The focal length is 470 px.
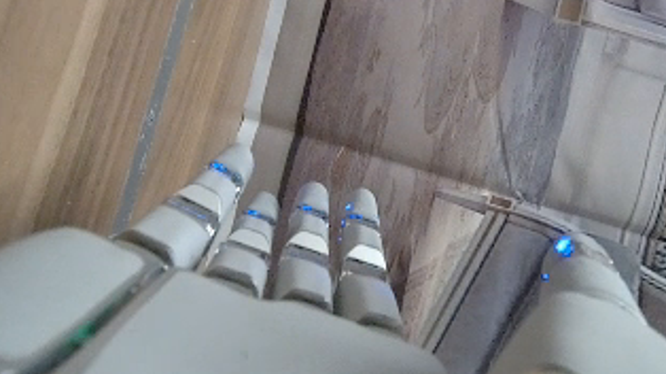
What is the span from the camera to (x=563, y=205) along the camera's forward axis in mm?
424

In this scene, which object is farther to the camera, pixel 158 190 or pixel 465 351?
pixel 465 351

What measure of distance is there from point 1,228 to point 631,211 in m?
0.463

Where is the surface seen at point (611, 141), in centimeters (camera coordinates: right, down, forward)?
(26.2, -3.9, 41.6)

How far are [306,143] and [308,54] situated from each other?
3.12 inches

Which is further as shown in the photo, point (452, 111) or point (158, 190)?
point (452, 111)

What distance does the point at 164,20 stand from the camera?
0.819 ft

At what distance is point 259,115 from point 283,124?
2.4cm

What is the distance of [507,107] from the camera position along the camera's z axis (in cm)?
42.9

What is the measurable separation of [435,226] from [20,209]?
13.17 inches

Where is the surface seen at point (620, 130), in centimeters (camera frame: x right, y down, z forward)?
(27.0, -4.9, 41.6)

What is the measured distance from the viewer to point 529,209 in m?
0.427

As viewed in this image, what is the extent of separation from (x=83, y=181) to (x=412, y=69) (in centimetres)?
31.0

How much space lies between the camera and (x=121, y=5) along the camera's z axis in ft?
0.684

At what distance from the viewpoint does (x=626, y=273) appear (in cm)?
42.2

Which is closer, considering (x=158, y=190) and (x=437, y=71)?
(x=158, y=190)

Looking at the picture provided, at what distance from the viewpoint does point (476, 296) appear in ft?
1.425

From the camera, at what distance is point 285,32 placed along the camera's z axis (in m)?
0.459

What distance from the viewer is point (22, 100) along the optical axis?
16.4 centimetres

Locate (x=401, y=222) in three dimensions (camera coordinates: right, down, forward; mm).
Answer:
(68, 31, 443)

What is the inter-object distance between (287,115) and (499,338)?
0.286 metres
